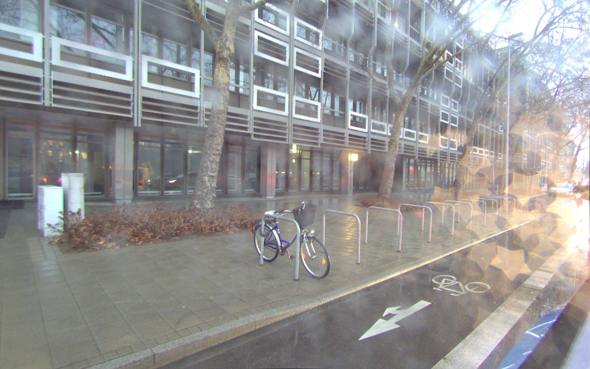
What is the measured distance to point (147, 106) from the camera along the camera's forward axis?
12127 mm

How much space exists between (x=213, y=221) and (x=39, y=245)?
3454mm

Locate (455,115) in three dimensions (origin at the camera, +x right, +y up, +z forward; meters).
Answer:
(18.81, 7.15, 34.84)

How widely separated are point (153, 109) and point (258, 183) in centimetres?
950

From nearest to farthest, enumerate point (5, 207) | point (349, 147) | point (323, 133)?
point (5, 207)
point (323, 133)
point (349, 147)

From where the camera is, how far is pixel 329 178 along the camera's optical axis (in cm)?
2848

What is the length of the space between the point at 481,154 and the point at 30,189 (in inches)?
1719

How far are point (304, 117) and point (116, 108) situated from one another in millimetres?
9004

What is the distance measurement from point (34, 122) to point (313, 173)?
59.6ft

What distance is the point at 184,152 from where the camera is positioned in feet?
54.2

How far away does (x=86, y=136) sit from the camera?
1583cm

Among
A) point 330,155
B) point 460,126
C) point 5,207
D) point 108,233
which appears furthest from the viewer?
point 460,126

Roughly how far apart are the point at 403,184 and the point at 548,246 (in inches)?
788

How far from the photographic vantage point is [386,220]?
10496 mm

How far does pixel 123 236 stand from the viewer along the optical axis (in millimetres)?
6115

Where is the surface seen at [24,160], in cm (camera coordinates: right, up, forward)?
(-1058, 76, 1209)

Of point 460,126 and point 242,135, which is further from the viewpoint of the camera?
point 460,126

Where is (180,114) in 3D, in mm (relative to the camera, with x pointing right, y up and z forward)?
(-4362, 2545, 12085)

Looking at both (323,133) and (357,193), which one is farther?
(357,193)

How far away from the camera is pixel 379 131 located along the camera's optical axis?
21955mm

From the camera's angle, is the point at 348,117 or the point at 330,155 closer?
the point at 348,117

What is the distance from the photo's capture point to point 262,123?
1612 centimetres

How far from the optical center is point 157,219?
7302 millimetres
